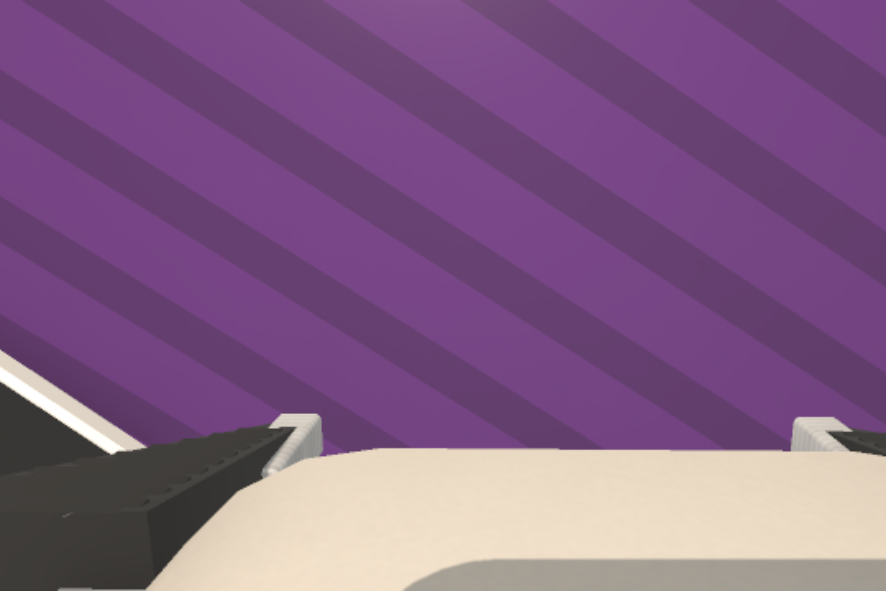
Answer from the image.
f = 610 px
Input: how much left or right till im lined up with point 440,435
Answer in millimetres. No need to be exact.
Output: Left: 26 mm
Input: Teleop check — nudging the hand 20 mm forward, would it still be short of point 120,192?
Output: Yes
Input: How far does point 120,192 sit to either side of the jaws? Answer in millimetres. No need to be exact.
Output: Left: 100 mm
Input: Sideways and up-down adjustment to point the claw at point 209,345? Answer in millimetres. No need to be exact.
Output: Left: 82 mm / up: 8 mm
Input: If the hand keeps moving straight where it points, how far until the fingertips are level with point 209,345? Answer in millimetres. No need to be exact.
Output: 33 mm
